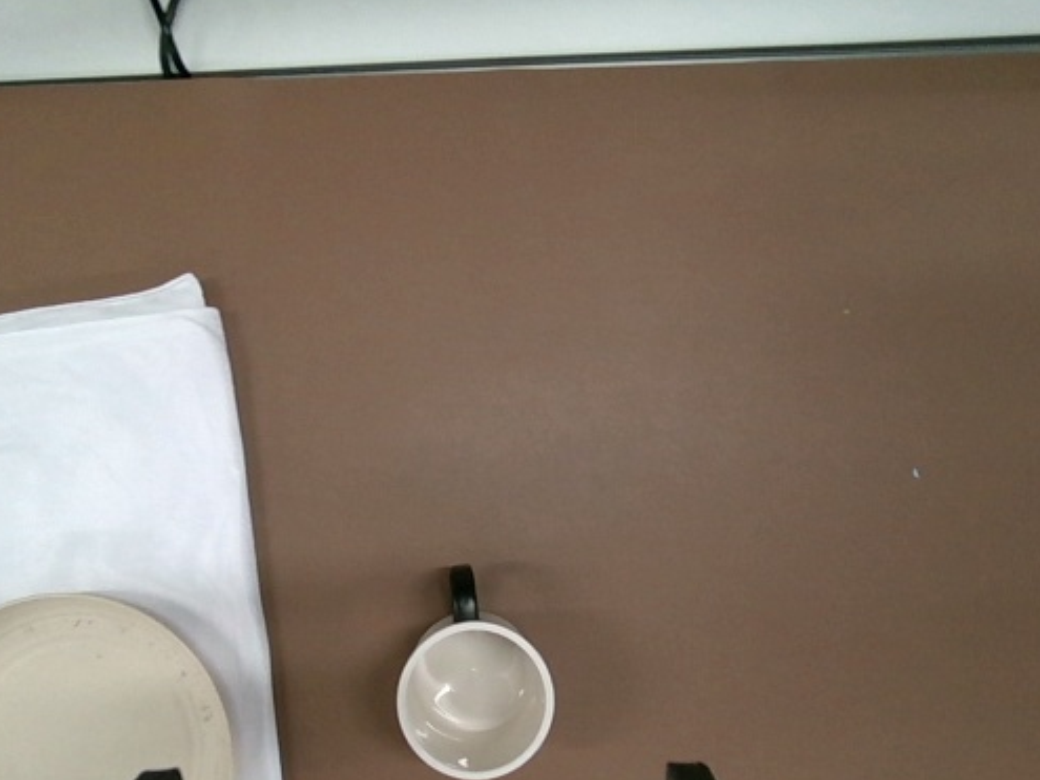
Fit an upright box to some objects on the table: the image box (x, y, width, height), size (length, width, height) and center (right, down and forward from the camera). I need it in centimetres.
white mug: [397, 566, 158, 214], [12.2, 9.6, 8.1], [-2.5, 18.8, 51.5] cm

